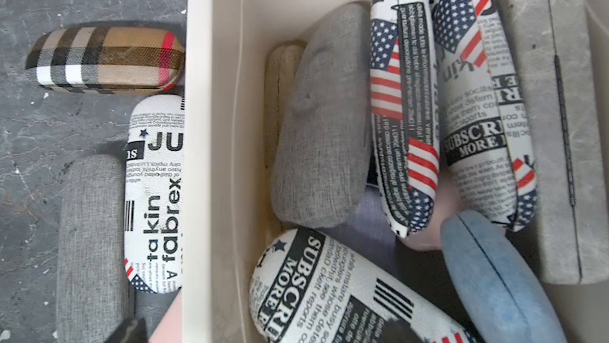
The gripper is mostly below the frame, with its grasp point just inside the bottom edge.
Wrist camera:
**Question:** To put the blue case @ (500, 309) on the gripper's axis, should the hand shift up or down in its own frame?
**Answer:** down

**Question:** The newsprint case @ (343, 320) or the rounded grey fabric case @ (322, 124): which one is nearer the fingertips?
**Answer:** newsprint case

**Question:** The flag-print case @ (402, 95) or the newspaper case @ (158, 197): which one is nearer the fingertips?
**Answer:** flag-print case

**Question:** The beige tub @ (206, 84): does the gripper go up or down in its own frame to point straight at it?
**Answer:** up

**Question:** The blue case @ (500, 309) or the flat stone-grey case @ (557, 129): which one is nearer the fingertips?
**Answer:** blue case

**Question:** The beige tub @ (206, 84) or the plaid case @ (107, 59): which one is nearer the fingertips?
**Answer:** beige tub

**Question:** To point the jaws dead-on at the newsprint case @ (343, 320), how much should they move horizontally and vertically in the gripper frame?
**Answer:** 3.4 cm right; 6.6 cm down

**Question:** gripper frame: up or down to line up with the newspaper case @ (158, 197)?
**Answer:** down

